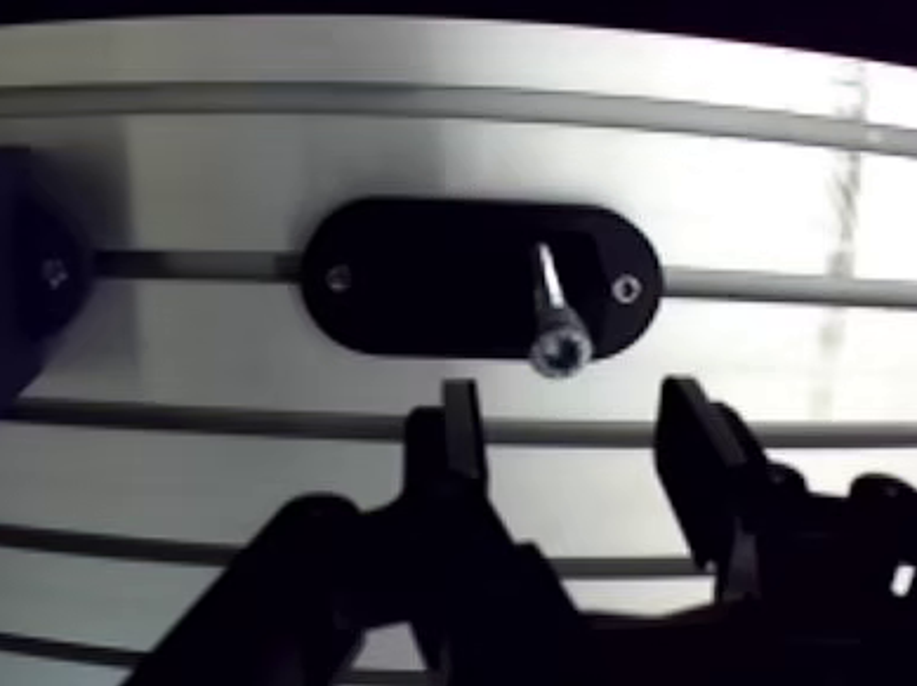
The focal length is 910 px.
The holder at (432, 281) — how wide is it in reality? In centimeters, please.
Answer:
About 4.5 centimeters
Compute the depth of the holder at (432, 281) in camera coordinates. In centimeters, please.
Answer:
About 25.5 centimeters
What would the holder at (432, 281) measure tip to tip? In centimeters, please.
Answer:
About 10.5 centimeters
